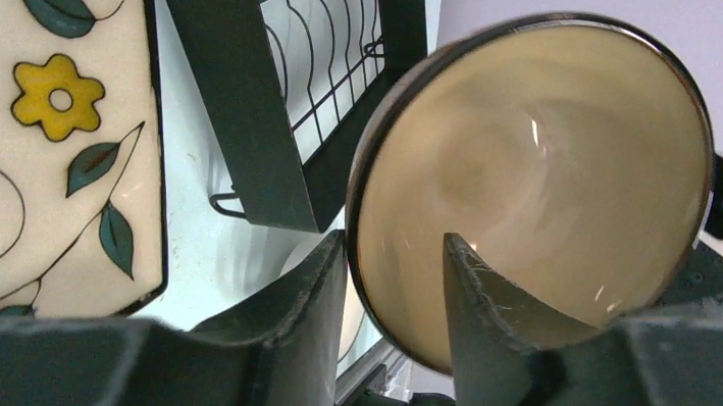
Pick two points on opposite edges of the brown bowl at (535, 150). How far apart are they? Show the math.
Physical size ≈ 12.4 cm
Opposite edges: (348, 235), (710, 130)
Size in pixels = √((710 − 348)² + (235 − 130)²) = 377 px
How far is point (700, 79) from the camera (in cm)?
72.9
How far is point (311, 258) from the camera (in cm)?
11.5
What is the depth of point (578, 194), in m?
0.168
